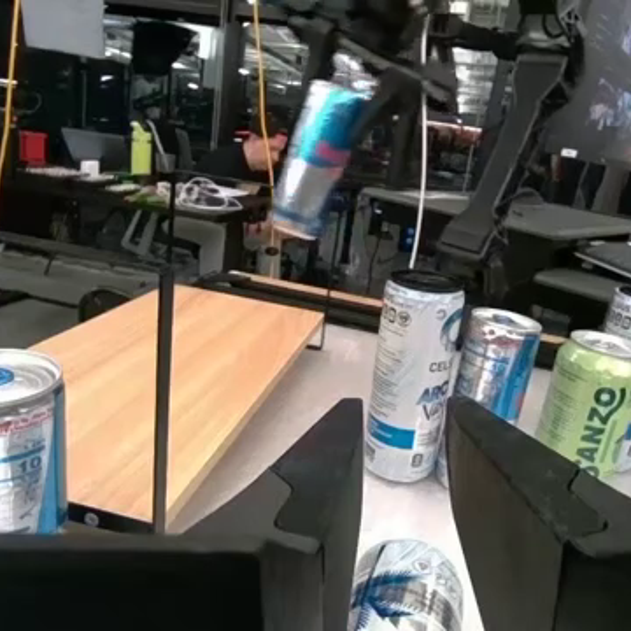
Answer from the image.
Question: If a rail moved the gripper sideways until it reached the green can at (x=598, y=365), would it carry the gripper right or left in the camera image? Format: JSON
Answer: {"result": "right"}

Question: Suppose the silver can at (x=423, y=298) gets flicked horizontally so it crosses the whole picture before leaving. Does it go left or right? Format: JSON
Answer: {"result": "left"}

Question: Should someone behind the camera, looking the same way, grab the silver can at (x=423, y=298) with their left or right hand to avoid reaching across their body? Format: JSON
Answer: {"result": "right"}

Question: From the camera's view, a person staring at the green can at (x=598, y=365) hears 'look at the silver-topped can at (x=407, y=593)'. Which way do they turn, left or right? Format: JSON
Answer: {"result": "left"}

